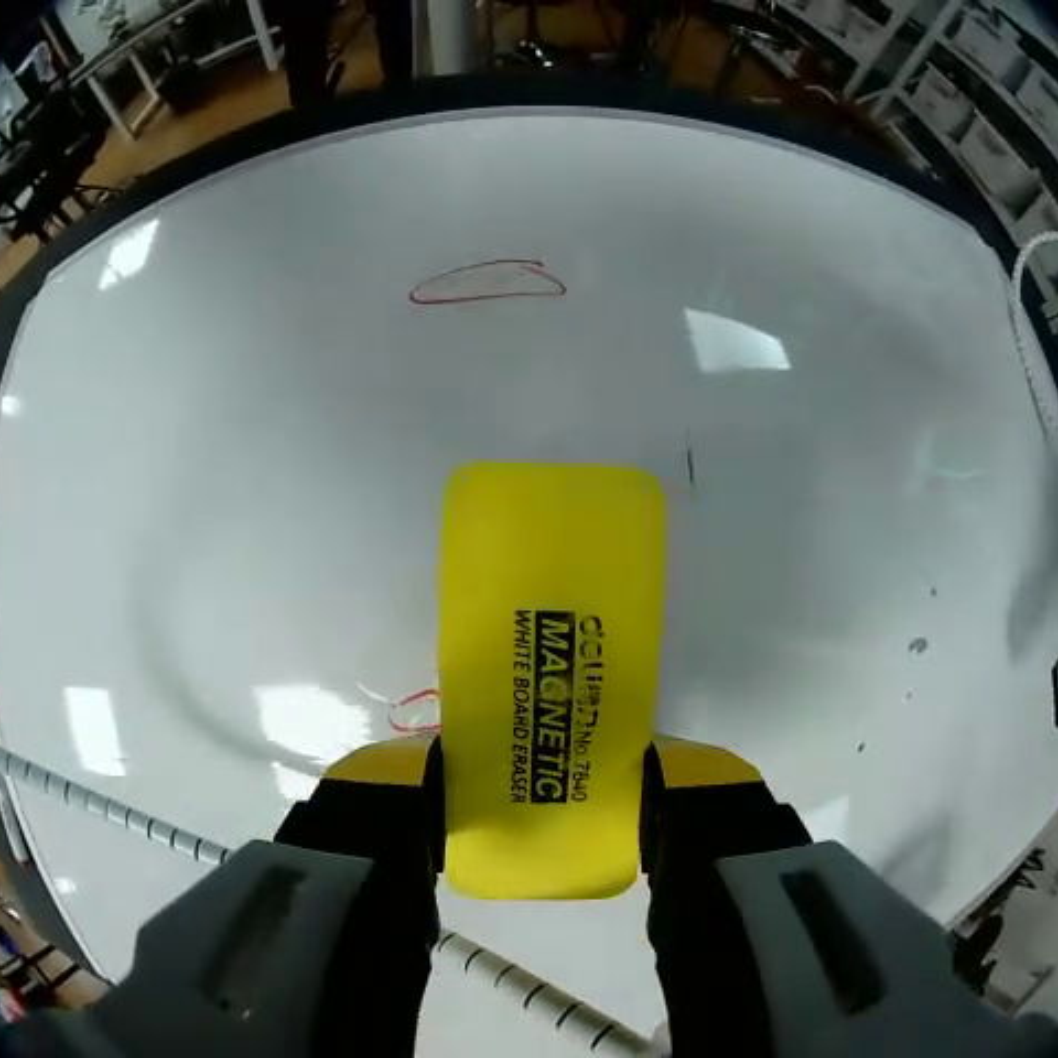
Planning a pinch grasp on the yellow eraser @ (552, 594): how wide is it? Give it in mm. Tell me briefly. Somewhere near 45 mm.
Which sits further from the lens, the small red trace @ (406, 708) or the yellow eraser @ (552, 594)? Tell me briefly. Farther: the small red trace
